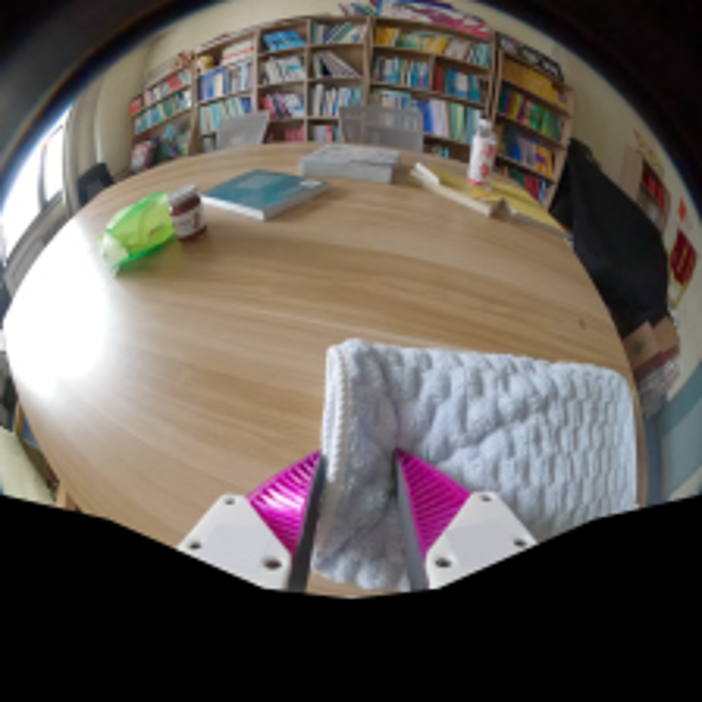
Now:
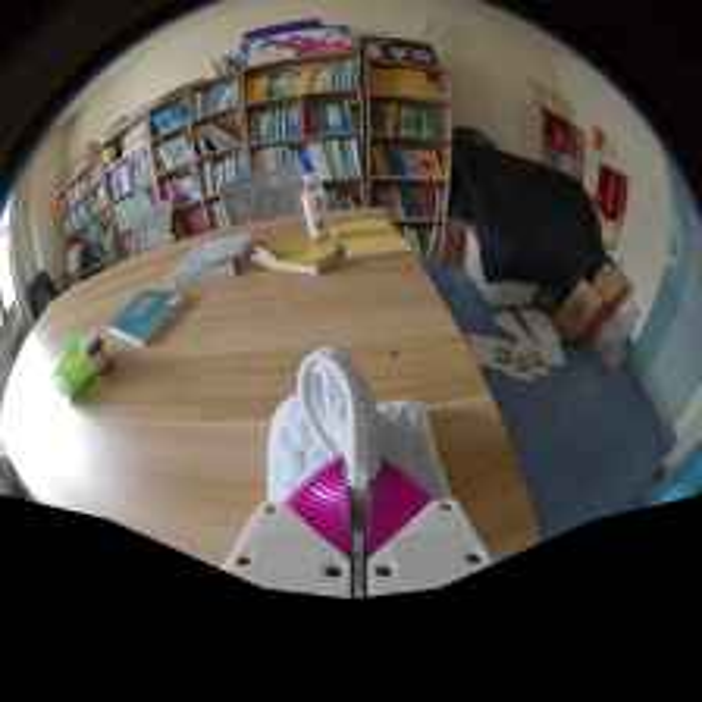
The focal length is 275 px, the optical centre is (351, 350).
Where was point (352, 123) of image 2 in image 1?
[479, 96]
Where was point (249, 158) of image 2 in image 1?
[367, 92]
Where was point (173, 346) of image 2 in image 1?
[316, 229]
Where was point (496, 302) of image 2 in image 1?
hidden
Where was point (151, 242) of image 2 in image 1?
[237, 149]
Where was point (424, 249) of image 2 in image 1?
hidden
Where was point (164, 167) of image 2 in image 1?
[268, 80]
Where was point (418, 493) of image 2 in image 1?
on the gripper
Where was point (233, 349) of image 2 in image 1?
[416, 255]
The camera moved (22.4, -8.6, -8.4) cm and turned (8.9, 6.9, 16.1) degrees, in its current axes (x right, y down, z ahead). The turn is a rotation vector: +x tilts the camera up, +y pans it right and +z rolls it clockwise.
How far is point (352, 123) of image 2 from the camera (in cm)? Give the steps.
In image 1: (479, 96)
Lens distortion: too large to triangulate
Estimated depth ~ 137.6 cm
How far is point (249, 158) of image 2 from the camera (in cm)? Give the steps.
In image 1: (367, 92)
Lens distortion: too large to triangulate
Estimated depth ~ 144.9 cm
